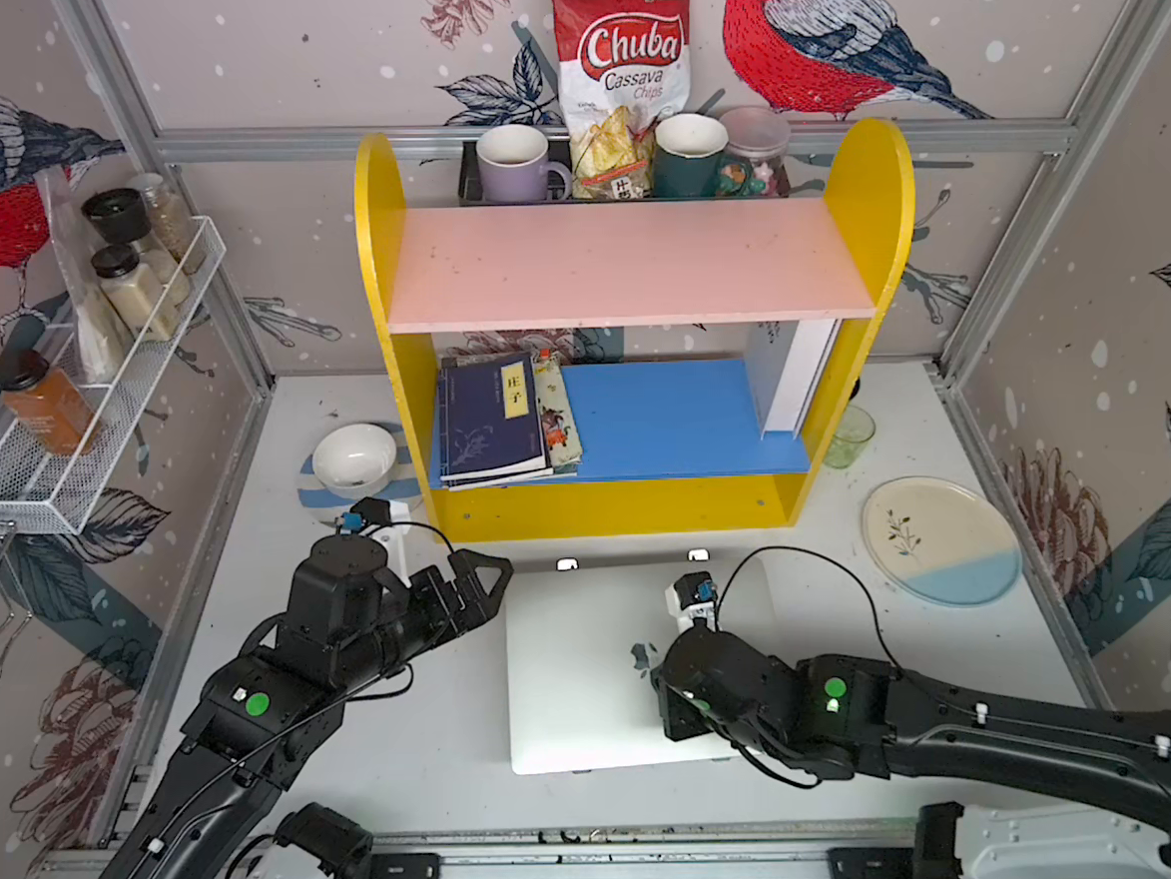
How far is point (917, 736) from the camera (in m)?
0.50
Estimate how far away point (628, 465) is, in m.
0.93
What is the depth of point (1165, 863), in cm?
47.9
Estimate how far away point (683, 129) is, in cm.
85.9
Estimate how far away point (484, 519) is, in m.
1.02
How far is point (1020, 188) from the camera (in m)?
1.04
